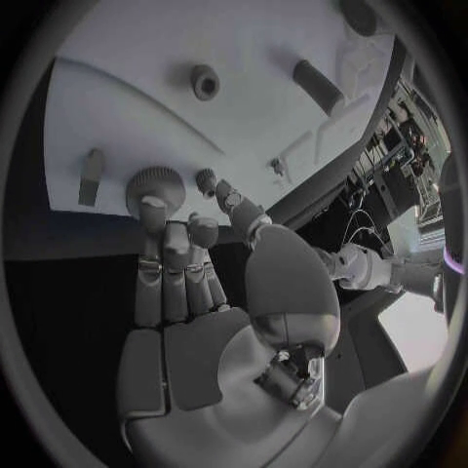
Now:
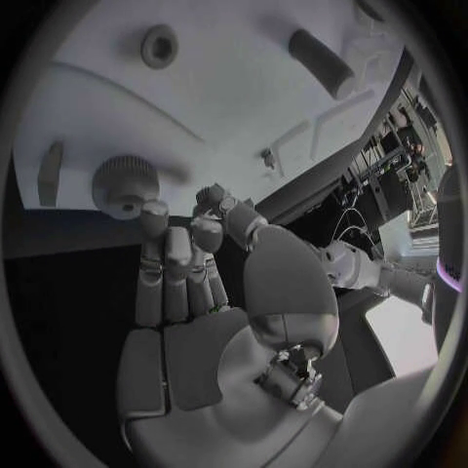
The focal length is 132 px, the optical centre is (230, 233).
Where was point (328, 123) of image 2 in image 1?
[328, 130]
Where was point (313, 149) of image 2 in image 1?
[316, 155]
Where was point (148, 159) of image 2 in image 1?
[177, 170]
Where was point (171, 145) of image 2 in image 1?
[197, 158]
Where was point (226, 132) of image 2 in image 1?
[243, 146]
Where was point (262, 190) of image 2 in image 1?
[272, 196]
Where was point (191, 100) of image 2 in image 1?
[218, 123]
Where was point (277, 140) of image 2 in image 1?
[284, 150]
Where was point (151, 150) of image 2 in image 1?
[180, 162]
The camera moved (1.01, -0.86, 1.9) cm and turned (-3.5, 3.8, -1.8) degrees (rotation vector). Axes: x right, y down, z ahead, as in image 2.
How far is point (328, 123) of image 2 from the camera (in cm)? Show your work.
Match in image 1: (328, 130)
Lens distortion: too large to triangulate
Depth ≈ 11.7 cm
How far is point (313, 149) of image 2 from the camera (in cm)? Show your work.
Match in image 1: (316, 155)
Lens distortion: too large to triangulate
Depth ≈ 17.4 cm
